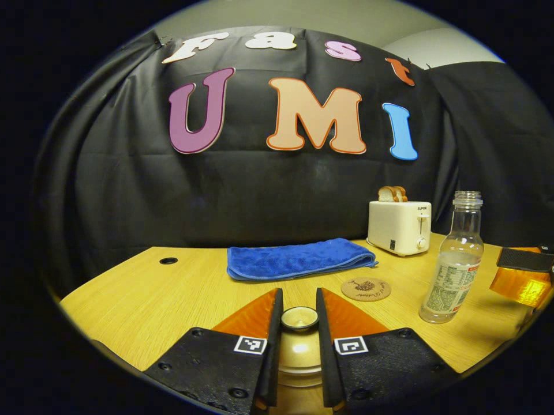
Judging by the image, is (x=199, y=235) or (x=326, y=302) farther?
(x=199, y=235)

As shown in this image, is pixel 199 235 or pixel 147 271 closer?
pixel 147 271

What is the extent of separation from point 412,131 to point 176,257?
0.996m

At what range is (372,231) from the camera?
0.530 m

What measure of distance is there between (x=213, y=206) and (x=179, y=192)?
13.1 centimetres

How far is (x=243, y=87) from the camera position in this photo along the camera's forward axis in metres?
0.513

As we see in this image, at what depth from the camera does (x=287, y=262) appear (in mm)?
388

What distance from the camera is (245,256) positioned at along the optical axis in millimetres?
441

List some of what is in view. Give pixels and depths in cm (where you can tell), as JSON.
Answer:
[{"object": "wooden table", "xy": [163, 300], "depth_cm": 23.6}, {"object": "teacup lid", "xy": [299, 319], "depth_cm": 9.6}, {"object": "folded blue towel", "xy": [298, 259], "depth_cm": 39.4}, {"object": "water bottle", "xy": [454, 265]}, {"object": "white toaster", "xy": [399, 227], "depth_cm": 38.6}, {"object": "round coaster", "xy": [366, 289], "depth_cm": 26.5}]

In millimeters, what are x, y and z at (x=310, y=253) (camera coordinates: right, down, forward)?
(79, 126, 423)

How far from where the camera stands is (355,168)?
1.832 feet

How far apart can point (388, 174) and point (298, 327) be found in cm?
64.6

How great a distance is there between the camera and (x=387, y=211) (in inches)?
17.36

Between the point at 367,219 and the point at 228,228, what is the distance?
0.471 m

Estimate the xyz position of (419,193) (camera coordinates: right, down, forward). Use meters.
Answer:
(0.552, -0.067, 0.563)

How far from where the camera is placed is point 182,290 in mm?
284

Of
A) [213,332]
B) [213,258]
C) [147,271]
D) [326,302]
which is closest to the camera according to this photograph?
[213,332]

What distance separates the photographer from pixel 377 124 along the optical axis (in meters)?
0.544
